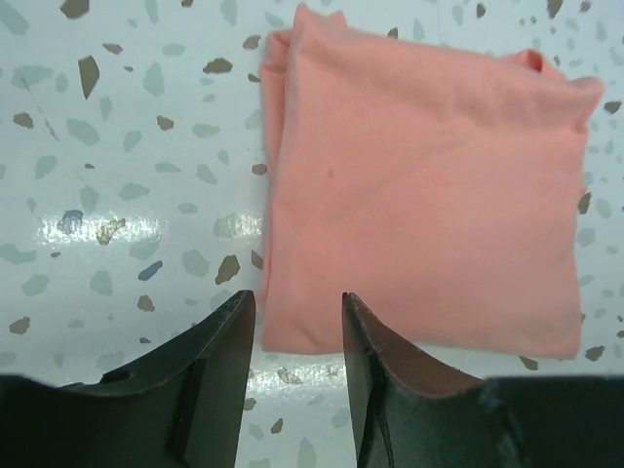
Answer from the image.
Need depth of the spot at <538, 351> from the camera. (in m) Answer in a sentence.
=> Seen from the camera, the spot at <538, 351> lies at a depth of 0.262 m.
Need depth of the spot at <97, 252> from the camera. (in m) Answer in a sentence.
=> Seen from the camera, the spot at <97, 252> lies at a depth of 0.225 m.
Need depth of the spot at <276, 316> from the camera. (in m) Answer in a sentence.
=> Seen from the camera, the spot at <276, 316> lies at a depth of 0.220 m.
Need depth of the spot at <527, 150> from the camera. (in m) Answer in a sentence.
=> Seen from the camera, the spot at <527, 150> lies at a depth of 0.262 m.
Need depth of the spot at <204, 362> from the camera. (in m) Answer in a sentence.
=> Seen from the camera, the spot at <204, 362> lies at a depth of 0.081 m.
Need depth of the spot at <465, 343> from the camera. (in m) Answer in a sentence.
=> Seen from the camera, the spot at <465, 343> lies at a depth of 0.242 m.
